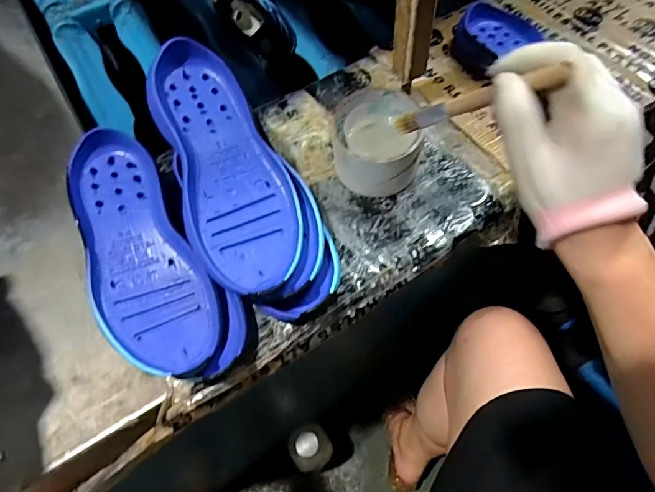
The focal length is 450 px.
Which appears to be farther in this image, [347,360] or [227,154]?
[347,360]

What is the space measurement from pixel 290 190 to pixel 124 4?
0.49m

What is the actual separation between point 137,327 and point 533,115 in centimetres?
29.9

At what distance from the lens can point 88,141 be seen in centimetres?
36.2

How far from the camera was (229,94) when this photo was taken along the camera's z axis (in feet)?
1.18

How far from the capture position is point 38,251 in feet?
1.36

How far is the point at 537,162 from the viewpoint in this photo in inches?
9.81

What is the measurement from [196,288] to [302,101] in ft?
0.77

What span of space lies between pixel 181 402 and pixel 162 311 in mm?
71

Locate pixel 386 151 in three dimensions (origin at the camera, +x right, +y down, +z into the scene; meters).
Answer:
(0.055, -0.088, 0.416)

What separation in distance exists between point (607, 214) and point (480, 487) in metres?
0.30

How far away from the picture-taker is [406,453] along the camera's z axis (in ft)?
2.59

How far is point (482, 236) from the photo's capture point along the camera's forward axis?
428 mm

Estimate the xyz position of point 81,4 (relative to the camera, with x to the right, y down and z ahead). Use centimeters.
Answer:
(-35.0, -34.3, 64.0)

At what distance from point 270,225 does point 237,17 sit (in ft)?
1.15

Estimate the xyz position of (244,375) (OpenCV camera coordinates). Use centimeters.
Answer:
(-6.6, 10.2, 35.4)

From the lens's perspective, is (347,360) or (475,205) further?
(347,360)

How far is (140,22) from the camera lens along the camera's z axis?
62.6cm

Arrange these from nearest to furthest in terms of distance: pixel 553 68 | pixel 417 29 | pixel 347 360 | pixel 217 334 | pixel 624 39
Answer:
pixel 553 68
pixel 217 334
pixel 417 29
pixel 624 39
pixel 347 360

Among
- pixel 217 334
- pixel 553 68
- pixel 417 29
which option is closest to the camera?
pixel 553 68

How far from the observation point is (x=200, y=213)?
0.33 meters

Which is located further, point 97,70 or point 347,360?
point 347,360

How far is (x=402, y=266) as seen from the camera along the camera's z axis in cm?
38.4
